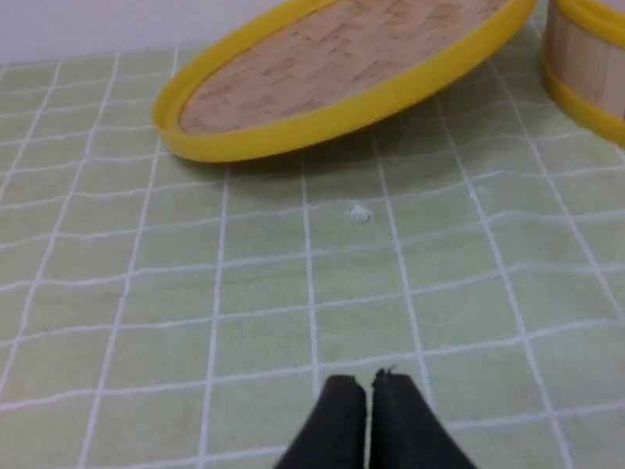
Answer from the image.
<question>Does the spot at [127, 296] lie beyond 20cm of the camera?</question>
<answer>Yes.</answer>
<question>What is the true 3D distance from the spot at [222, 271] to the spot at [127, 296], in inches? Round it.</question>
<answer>2in.</answer>
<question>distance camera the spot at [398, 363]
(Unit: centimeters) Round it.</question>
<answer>31cm.</answer>
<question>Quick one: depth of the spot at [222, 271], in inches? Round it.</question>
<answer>15in.</answer>
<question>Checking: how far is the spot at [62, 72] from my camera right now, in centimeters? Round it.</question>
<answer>58cm.</answer>
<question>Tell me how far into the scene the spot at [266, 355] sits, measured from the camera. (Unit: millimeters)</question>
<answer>323mm.</answer>
